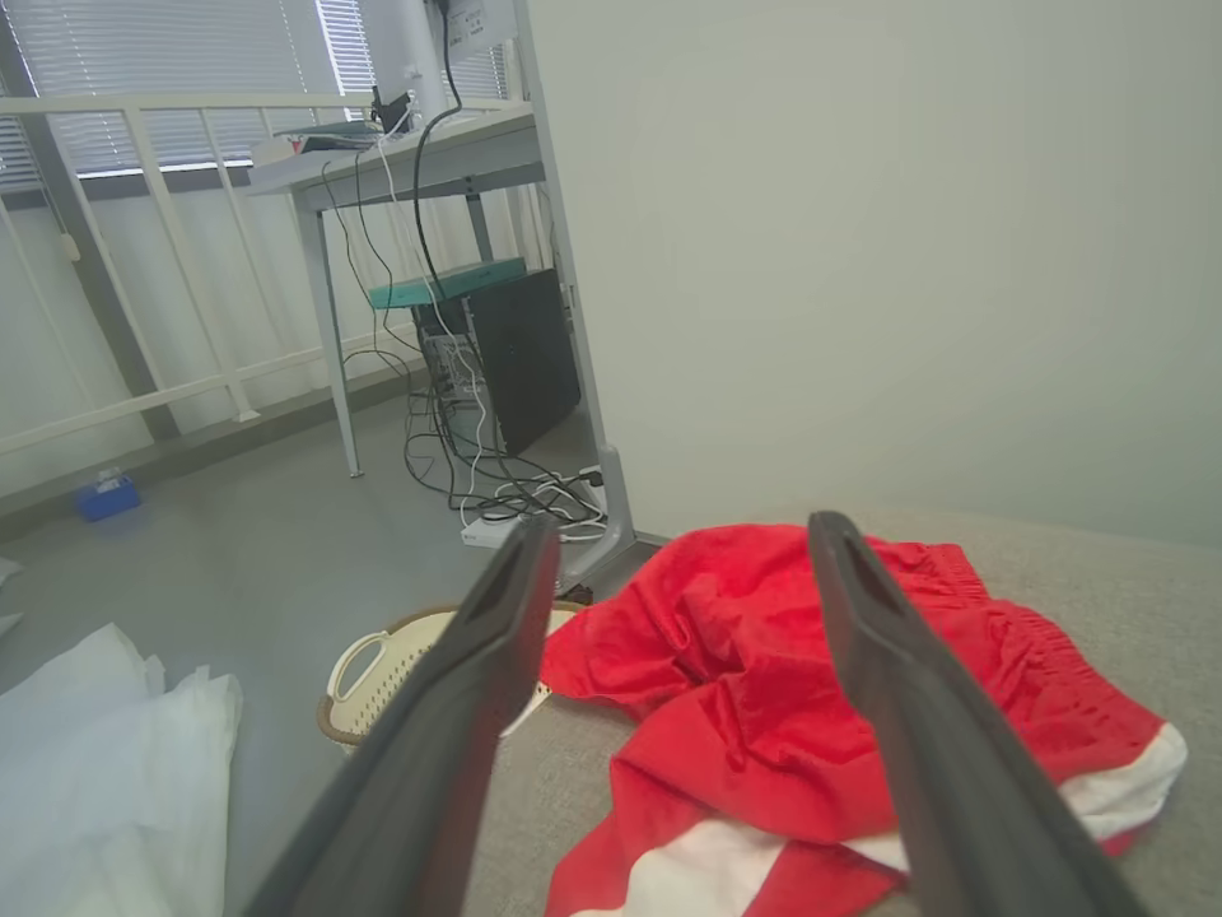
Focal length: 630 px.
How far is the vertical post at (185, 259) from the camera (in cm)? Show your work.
Real size ~ 86.9 cm
Endpoints: (128, 107), (247, 420)
Size in the image = sqrt((247 - 128)**2 + (420 - 107)**2) = 335 px
Depth = focal length * real size / size in the image = 630 * 86.9 / 335 = 163.4 cm
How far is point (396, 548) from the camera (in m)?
1.277
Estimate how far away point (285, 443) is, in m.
2.023
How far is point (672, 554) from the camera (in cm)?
37.5
